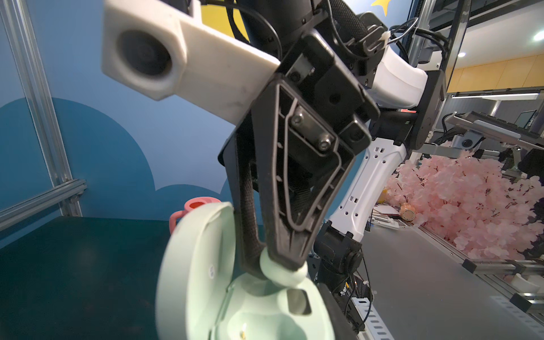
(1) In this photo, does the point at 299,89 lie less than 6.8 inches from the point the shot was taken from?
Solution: Yes
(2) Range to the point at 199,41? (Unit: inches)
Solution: Around 3.4 inches
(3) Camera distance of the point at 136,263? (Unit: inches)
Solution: Around 17.1 inches
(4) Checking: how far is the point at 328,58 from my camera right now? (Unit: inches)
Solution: Around 3.8 inches
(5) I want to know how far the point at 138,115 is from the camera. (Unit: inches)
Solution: Around 20.3 inches
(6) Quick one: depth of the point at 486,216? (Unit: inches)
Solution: Around 25.0 inches
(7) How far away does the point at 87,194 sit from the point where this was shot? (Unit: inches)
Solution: Around 22.3 inches
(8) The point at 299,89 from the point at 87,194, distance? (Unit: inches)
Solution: Around 28.6 inches
